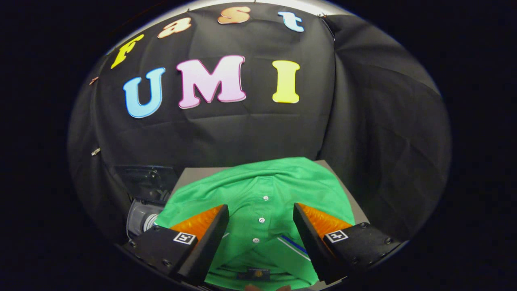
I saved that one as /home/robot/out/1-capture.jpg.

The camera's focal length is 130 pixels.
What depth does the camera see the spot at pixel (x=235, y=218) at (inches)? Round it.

Approximately 7 in.

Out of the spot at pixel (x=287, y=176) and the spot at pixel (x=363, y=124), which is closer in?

The spot at pixel (x=287, y=176) is nearer.

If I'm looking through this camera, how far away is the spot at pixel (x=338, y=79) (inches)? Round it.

Somewhere near 23 in.

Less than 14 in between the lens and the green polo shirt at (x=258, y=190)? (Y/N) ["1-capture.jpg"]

Y.

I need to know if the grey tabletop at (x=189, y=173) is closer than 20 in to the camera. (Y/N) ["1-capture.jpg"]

Y.

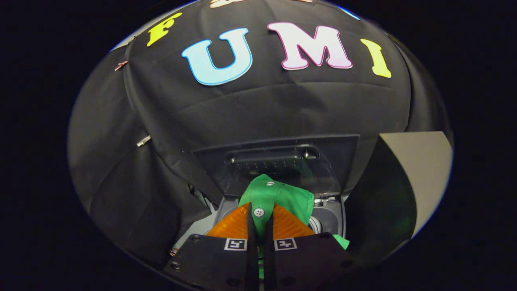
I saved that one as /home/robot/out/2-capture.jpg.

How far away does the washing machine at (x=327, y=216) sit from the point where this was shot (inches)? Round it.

The depth is 10 in.

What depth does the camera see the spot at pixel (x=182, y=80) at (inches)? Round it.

It's 19 in away.

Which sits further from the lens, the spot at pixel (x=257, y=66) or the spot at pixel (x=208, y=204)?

The spot at pixel (x=208, y=204), it's more distant.

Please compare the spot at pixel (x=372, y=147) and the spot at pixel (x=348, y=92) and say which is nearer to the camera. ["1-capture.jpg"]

That would be the spot at pixel (x=372, y=147).

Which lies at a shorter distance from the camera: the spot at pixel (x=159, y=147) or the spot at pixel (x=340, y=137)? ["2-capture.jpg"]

The spot at pixel (x=340, y=137) sits closer.

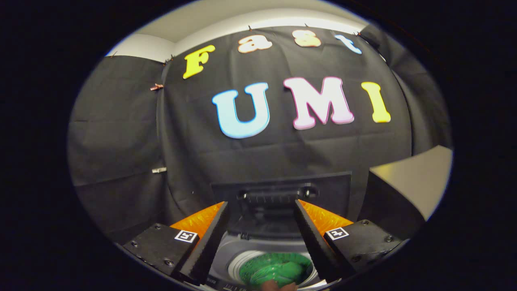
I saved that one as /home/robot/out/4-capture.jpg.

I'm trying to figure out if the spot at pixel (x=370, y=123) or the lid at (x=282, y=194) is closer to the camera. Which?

The lid at (x=282, y=194) is nearer the lens.

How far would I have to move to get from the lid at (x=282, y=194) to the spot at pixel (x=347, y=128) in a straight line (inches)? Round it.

My estimate is 21 in.

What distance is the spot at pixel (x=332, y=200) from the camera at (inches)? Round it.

That's 10 in.

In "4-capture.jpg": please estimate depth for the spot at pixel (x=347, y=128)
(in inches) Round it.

Depth: 22 in.

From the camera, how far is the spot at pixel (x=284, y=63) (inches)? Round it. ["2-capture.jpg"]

Roughly 17 in.

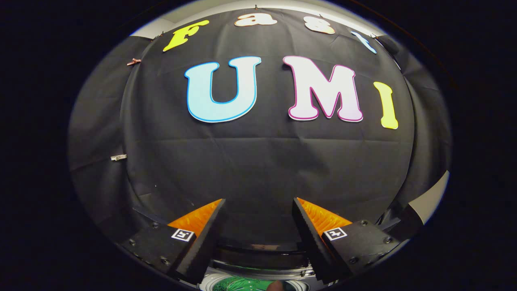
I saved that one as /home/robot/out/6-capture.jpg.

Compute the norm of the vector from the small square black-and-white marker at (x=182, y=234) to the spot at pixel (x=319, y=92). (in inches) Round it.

They're about 22 in apart.

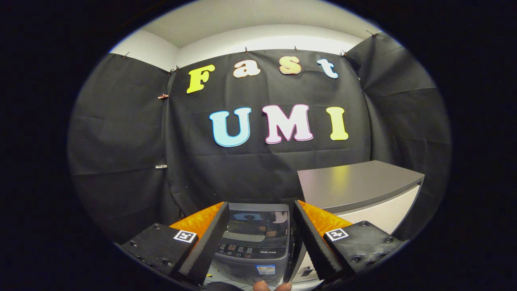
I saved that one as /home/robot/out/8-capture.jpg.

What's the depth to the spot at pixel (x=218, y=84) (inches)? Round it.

Close to 38 in.

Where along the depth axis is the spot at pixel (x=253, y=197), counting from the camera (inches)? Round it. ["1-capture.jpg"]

Roughly 8 in from the viewpoint.

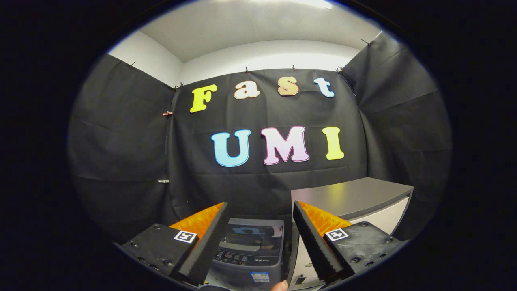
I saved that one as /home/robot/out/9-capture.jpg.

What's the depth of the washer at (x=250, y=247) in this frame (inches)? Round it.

12 in, roughly.

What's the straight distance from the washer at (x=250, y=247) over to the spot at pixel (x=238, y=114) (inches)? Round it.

Estimated: 40 in.

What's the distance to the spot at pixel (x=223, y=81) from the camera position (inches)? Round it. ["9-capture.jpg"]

Its depth is about 46 in.

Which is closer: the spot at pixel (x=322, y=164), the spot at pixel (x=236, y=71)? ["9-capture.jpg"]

I'd say the spot at pixel (x=322, y=164).

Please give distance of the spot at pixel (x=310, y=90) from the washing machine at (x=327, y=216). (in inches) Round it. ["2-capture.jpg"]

I get 21 in.

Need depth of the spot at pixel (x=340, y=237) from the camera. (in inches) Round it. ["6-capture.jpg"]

About 2 in.

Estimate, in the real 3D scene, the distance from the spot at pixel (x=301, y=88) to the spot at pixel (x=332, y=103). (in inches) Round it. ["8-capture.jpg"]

Estimated: 11 in.

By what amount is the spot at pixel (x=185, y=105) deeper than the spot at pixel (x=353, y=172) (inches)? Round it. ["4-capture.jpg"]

Estimated 7 in.

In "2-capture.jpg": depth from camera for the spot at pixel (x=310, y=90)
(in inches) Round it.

19 in from the camera.

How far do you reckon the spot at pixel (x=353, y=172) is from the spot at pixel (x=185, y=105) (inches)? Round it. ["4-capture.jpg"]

Around 43 in, point to point.

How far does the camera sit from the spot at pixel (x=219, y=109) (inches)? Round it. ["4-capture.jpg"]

Its depth is about 27 in.

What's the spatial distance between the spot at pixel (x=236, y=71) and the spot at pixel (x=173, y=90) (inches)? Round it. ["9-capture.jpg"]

I'd say 30 in.

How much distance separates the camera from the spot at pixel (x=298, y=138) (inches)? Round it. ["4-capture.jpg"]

Roughly 24 in from the viewpoint.

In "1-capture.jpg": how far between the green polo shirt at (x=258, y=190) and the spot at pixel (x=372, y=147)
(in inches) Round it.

23 in or so.

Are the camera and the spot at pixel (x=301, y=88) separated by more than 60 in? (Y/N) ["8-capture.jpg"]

N.

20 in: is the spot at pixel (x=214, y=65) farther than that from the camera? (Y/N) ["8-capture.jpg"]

Y.

